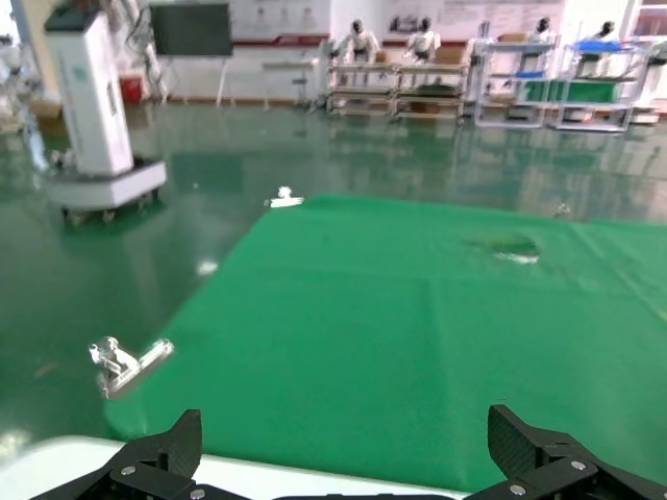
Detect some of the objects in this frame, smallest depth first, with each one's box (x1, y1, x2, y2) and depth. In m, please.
silver metal clip: [89, 336, 174, 399]; 0.374 m
green tablecloth: [106, 197, 667, 491]; 0.430 m
white humanoid robot: [44, 4, 167, 221]; 2.451 m
white humanoid robot: [564, 21, 618, 122]; 4.735 m
green storage bin: [525, 80, 617, 103]; 4.812 m
metal shelf cart: [551, 45, 647, 133]; 4.843 m
white humanoid robot: [507, 17, 555, 120]; 4.873 m
cardboard box: [498, 32, 528, 43]; 4.890 m
white humanoid robot: [464, 21, 496, 117]; 4.996 m
white humanoid robot: [403, 18, 441, 64]; 5.114 m
cardboard box: [435, 47, 466, 66]; 5.130 m
metal shelf cart: [474, 43, 554, 129]; 5.229 m
metal shelf cart: [395, 64, 468, 123]; 5.295 m
white humanoid robot: [337, 20, 379, 63]; 5.298 m
metal shelf cart: [326, 64, 397, 116]; 5.520 m
black monitor screen: [150, 2, 233, 57]; 5.671 m
red box: [120, 76, 143, 104]; 5.946 m

